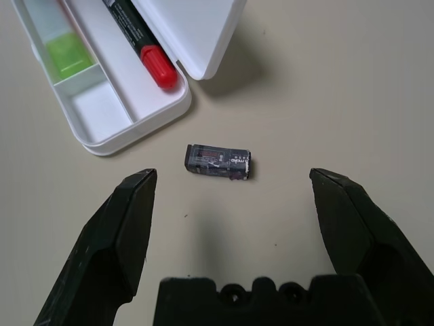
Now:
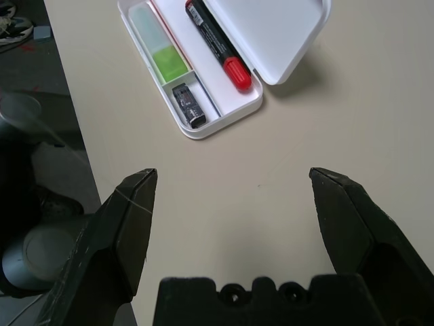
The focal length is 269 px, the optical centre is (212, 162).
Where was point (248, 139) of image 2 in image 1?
[173, 152]
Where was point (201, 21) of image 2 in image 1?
[113, 1]
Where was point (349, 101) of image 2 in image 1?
[299, 98]
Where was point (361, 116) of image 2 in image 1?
[314, 116]
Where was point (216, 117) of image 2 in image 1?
[129, 124]
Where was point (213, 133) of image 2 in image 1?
[126, 146]
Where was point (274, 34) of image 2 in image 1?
[197, 12]
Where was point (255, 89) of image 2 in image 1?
[182, 86]
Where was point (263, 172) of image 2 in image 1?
[192, 195]
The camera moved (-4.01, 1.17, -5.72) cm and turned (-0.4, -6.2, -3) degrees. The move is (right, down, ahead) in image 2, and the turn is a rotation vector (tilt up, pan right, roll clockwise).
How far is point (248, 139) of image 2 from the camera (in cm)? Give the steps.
Same point in image 1: (173, 152)
Lens distortion: small
With the camera's turn undone = (173, 152) rotated by (0.4, 6.2, 3) degrees = (203, 149)
Shift in x = 203 − 248 = -45 px
Pixels from centre = 203 − 212 = -9 px
Depth = (focal length × move right − pixels from centre × move ahead) / shift = (269 × (-4.01) − (-9) × (-5.72)) / (-45) = (-1078.69 − 51.48) / (-45) = -1130.17 / (-45) = 25.1 cm
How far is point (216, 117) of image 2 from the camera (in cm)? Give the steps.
Same point in image 1: (129, 124)
Lens distortion: small
With the camera's turn undone = (129, 124) rotated by (0.4, 6.2, 3) degrees = (162, 120)
Shift in x = 162 − 216 = -54 px
Pixels from centre = 162 − 212 = -50 px
Depth = (focal length × move right − pixels from centre × move ahead) / shift = (269 × (-4.01) − (-50) × (-5.72)) / (-54) = (-1078.69 − 286) / (-54) = -1364.69 / (-54) = 25.3 cm
